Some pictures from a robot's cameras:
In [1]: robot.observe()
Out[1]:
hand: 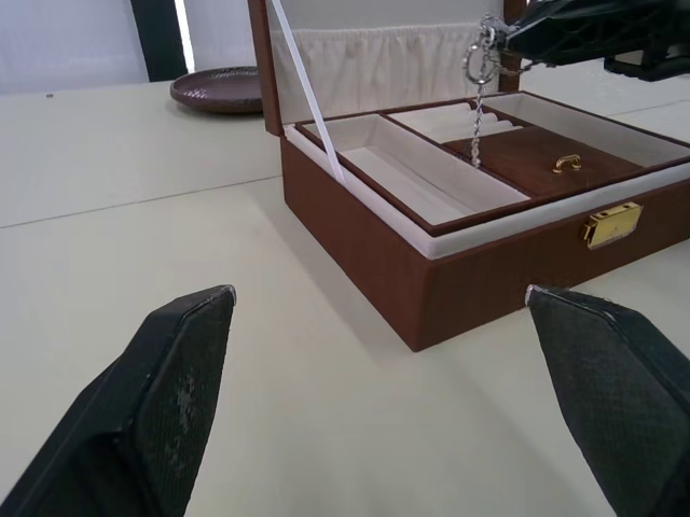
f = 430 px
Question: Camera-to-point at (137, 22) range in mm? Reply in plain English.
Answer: The point at (137, 22) is at a depth of 716 mm.

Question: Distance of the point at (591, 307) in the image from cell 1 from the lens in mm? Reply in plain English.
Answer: The distance from the camera to the point at (591, 307) in the image from cell 1 is 79 mm.

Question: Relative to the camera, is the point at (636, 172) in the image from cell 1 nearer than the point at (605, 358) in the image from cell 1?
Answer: No.

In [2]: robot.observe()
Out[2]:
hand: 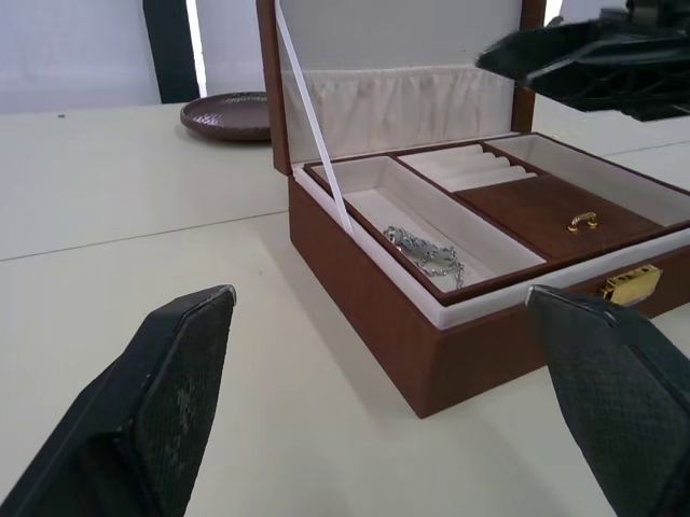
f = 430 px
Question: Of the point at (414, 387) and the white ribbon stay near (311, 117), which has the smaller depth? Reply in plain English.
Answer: Checking the point at (414, 387) against the white ribbon stay near (311, 117), the one with less depth is the point at (414, 387).

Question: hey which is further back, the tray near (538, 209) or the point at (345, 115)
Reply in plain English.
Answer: Comparing the tray near (538, 209) with the point at (345, 115), the object at greater depth is the point at (345, 115).

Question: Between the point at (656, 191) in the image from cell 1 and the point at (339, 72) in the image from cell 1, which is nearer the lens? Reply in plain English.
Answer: Between the point at (656, 191) in the image from cell 1 and the point at (339, 72) in the image from cell 1, the nearer to the camera turns out to be the point at (656, 191) in the image from cell 1.

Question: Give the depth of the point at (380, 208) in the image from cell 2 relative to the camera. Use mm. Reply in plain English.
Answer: Measured from the camera, the point at (380, 208) in the image from cell 2 is 298 mm away.

